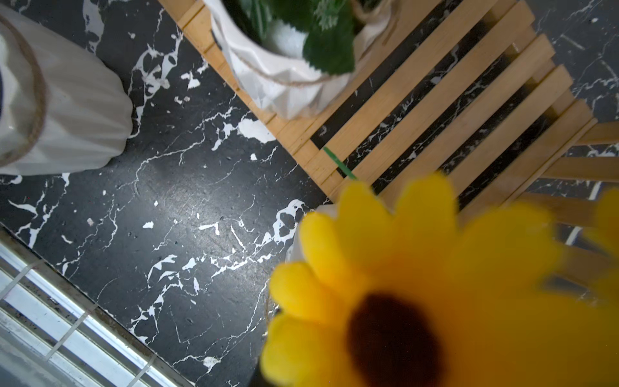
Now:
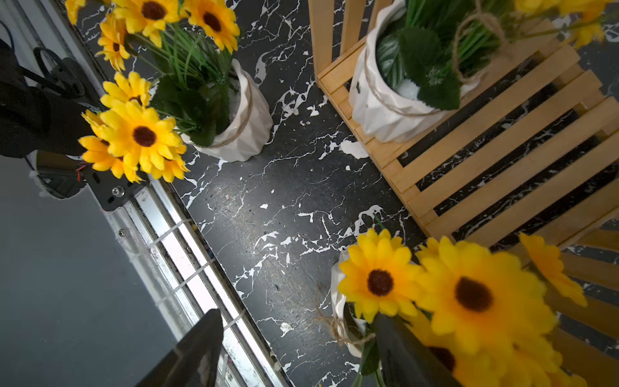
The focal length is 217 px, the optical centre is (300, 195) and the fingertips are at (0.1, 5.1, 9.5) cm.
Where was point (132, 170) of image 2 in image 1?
out of view
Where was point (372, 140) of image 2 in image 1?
[275, 118]
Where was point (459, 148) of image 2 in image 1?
[386, 114]
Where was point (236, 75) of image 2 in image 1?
out of view
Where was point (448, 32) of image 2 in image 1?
out of view
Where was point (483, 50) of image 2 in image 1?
out of view
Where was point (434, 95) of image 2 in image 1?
[326, 47]
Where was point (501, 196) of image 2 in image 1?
[435, 168]
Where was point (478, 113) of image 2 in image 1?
[404, 66]
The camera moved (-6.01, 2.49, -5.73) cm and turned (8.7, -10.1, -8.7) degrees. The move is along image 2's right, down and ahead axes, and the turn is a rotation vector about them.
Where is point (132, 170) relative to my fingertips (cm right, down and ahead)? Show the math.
Match in image 1: out of view, so can't triangulate
Estimated depth: about 13.0 cm
Right of the camera = (x - centre x) * depth / focal length = (132 - 300) * 13.0 / 217 = -10.1 cm
Down from the camera = (y - centre y) * depth / focal length = (170 - 195) * 13.0 / 217 = -1.5 cm
From the fingertips = (right, down, depth) - fingertips = (-10.1, -1.5, 13.0) - (0.1, 5.1, 9.5) = (-10.2, -6.6, 3.5) cm
Between the fingers? no
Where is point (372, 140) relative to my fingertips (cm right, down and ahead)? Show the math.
Match in image 1: (275, 118)
Lens distortion: small
Without the rotation = (275, 118) rotated by (-8.7, 10.1, 8.7) degrees = (323, 154)
Shift in x = 323 - 372 = -49 px
Pixels from centre = 323 - 300 = 23 px
Depth = (focal length * move right - pixels from centre * move ahead) / shift = (217 * (-6.01) - 23 * (-5.73)) / (-49) = (-1304.17 - (-131.79)) / (-49) = -1172.38 / (-49) = 23.9 cm
Right of the camera: about 8.0 cm
Down from the camera: about -5.7 cm
From the fingertips = (right, down, depth) - fingertips = (8.0, -5.7, 23.9) - (0.1, 5.1, 9.5) = (7.9, -10.8, 14.4) cm
Between the fingers? no
